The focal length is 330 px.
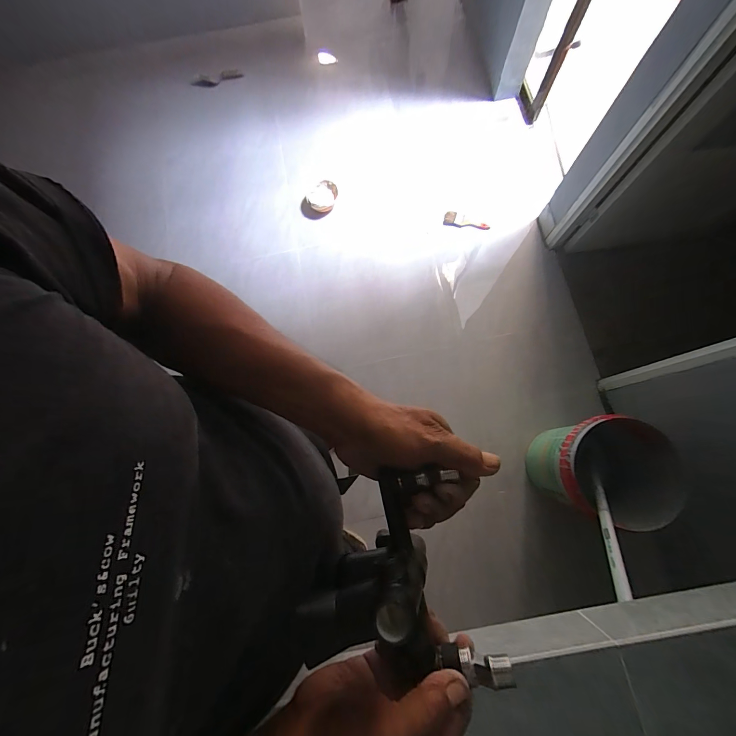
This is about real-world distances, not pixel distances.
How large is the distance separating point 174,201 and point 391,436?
1.657m

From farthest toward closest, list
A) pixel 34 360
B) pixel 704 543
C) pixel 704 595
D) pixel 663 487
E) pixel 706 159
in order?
pixel 706 159, pixel 663 487, pixel 704 543, pixel 704 595, pixel 34 360

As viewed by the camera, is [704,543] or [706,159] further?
[706,159]

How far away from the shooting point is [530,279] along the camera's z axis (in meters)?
1.647

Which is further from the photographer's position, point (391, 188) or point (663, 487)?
point (391, 188)

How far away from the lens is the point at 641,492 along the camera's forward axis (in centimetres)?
96.8

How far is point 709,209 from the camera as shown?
1.214 m

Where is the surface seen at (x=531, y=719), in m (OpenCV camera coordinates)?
(0.221, 0.478, 0.454)

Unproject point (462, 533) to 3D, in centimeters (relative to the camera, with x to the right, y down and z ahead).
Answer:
(34.8, 61.0, 122.9)

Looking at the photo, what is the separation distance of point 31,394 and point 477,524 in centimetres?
133.1

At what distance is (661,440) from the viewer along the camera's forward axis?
3.223 ft

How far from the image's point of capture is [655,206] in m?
1.233

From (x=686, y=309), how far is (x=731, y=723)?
140.0cm

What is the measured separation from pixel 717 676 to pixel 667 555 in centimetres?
46.9

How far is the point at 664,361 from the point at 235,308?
1265 mm

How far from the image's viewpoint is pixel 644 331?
142.5 centimetres

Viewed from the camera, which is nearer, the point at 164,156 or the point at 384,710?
the point at 384,710

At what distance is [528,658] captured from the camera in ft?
1.516

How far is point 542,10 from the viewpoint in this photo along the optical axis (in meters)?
1.467

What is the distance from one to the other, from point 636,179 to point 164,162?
6.298 ft

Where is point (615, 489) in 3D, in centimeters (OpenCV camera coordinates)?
(75.6, 37.1, 102.0)

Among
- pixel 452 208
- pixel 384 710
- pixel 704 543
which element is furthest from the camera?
pixel 452 208

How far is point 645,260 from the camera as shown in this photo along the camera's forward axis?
139.7cm
